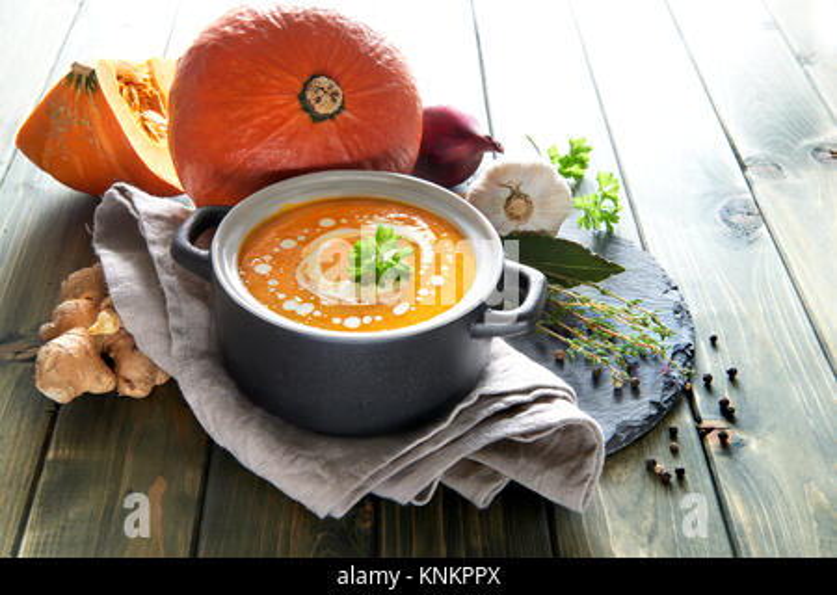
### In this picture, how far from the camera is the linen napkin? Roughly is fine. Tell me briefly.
The linen napkin sits about 71 cm away.

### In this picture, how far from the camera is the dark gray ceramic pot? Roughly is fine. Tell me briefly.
The dark gray ceramic pot sits about 69 cm away.

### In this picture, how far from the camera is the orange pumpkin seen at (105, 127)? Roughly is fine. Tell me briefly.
The orange pumpkin seen at (105, 127) sits about 86 cm away.

